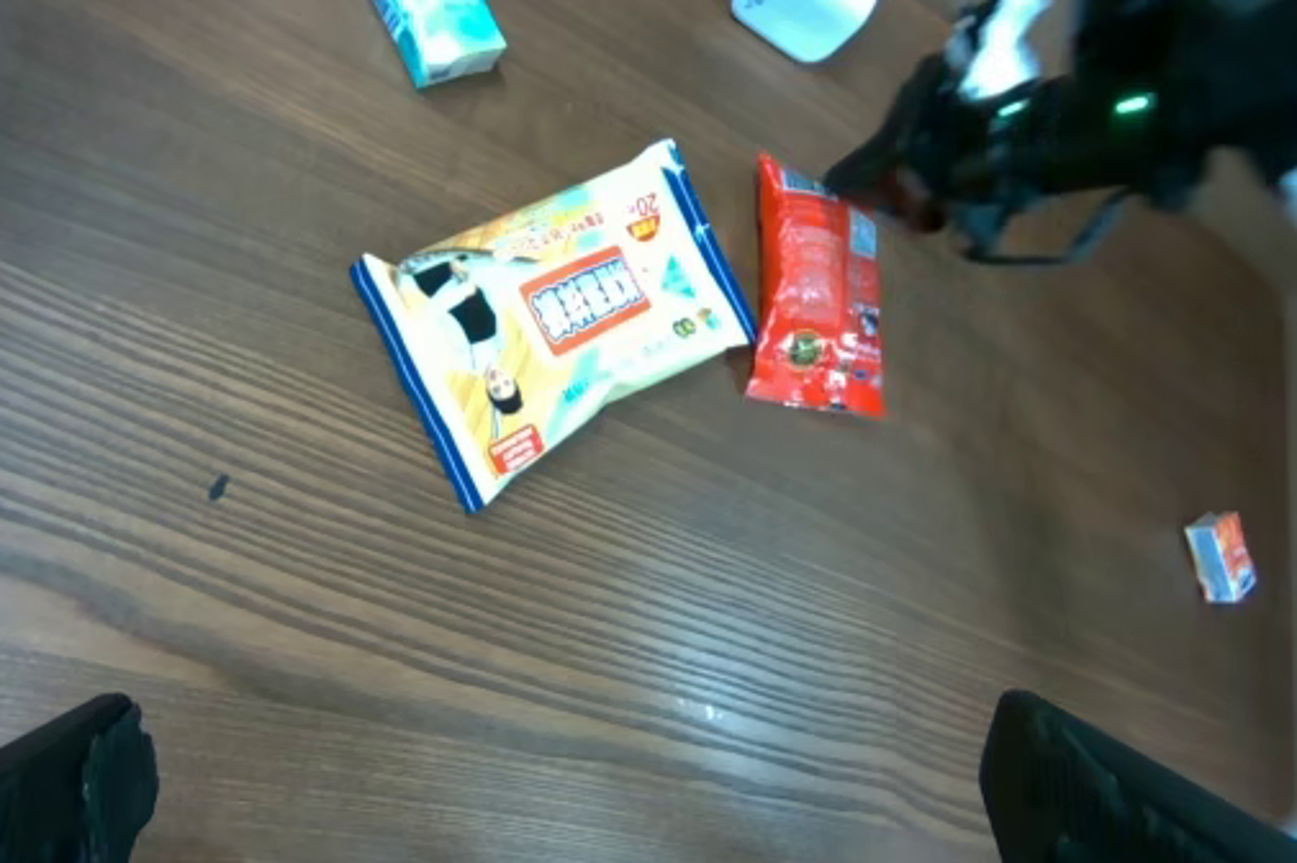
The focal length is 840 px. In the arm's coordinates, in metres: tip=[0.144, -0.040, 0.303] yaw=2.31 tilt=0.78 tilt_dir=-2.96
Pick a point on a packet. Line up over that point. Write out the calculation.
Packet: at (543, 314)
Spot straight below the gripper: (232, 628)
Gap right in the image ≈ 0.136 m
Gap up in the image ≈ 0.161 m
Image right, in the arm's axes = (cos(yaw), sin(yaw)) = (cos(2.31), sin(2.31)) = (-0.674, 0.739)
Image up, in the arm's axes = (-sin(yaw), cos(yaw)) = (-0.739, -0.674)
Move = gap right * image right + gap up * image up = 0.136 * (-0.674, 0.739) + 0.161 * (-0.739, -0.674) = (-0.211, -0.008) m
Target = tip + move = (0.144, -0.040) + (-0.211, -0.008) = (-0.067, -0.048) m
Length of the move = sqrt((-0.211)^2 + (-0.008)^2) = 0.211 m
Lined up already (within 0.02 m)? 0.211 >= 0.02, so no
